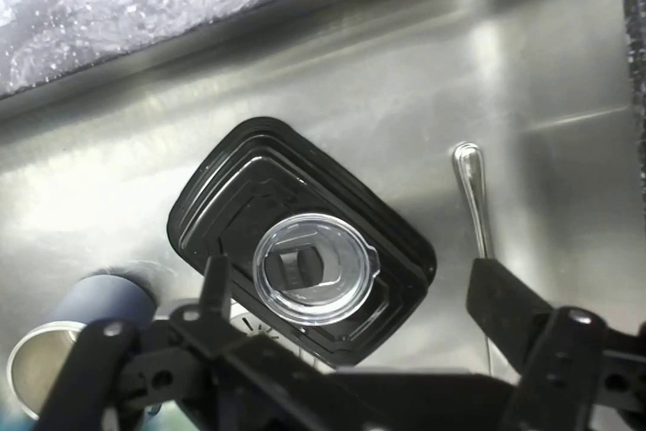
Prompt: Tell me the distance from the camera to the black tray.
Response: 13.0 in or so.

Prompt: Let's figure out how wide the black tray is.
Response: 5.6 in

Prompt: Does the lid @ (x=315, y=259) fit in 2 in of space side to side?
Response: No.

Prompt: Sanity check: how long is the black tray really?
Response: 8.3 in.

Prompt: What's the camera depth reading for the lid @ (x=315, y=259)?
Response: Estimated at 13.2 in.

